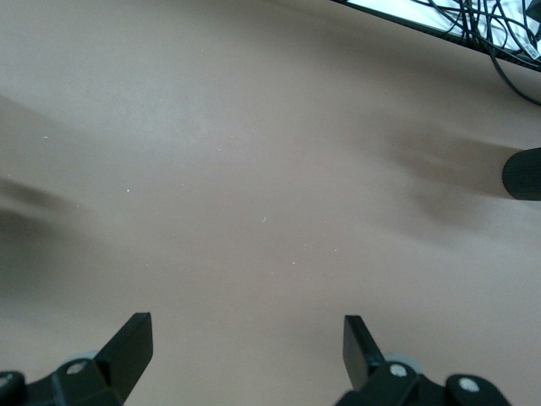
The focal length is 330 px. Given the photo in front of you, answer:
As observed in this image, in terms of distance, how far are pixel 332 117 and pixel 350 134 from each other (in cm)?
4.6

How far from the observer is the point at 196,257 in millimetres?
629

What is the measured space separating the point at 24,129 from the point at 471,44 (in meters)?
0.862

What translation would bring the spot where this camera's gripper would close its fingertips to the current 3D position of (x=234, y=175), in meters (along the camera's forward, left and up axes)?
(0.457, 0.061, 0.114)

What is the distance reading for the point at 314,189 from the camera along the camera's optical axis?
620 mm

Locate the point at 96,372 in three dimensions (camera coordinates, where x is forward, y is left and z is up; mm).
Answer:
(107, 58, -56)

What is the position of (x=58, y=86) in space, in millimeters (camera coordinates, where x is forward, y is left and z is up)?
(616, 407, 224)

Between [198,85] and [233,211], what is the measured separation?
0.808ft

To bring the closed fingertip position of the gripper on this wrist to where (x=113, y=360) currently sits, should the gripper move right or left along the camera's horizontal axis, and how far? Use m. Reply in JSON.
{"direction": "left", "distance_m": 0.045}

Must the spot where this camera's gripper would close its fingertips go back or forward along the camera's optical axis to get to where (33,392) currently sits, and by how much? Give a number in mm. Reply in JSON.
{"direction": "back", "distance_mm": 62}

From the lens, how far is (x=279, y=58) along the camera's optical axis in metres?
0.609

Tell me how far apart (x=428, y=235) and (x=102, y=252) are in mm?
628

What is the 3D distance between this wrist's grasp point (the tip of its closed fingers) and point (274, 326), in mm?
502

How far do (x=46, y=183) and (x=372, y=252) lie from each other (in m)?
0.640

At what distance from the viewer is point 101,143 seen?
2.035ft

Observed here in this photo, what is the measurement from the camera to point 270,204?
62.2 cm

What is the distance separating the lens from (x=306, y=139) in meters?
0.616

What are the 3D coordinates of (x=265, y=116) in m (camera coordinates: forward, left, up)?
(0.614, 0.013, 0.165)

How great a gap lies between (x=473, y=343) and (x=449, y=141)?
0.395 metres

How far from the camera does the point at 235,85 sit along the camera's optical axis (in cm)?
61.2

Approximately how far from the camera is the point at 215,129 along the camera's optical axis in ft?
2.023

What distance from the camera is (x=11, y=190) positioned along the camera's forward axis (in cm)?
62.6
